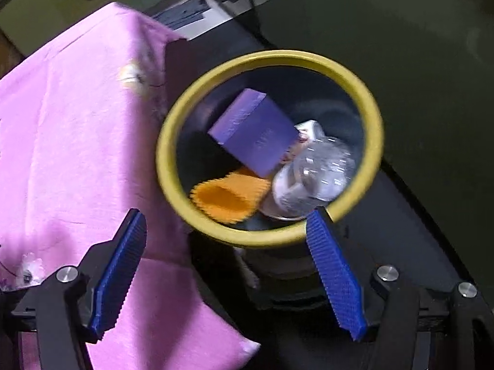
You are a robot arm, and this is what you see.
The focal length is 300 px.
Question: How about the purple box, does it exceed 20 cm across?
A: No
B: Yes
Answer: A: No

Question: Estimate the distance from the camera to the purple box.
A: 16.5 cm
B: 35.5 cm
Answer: B: 35.5 cm

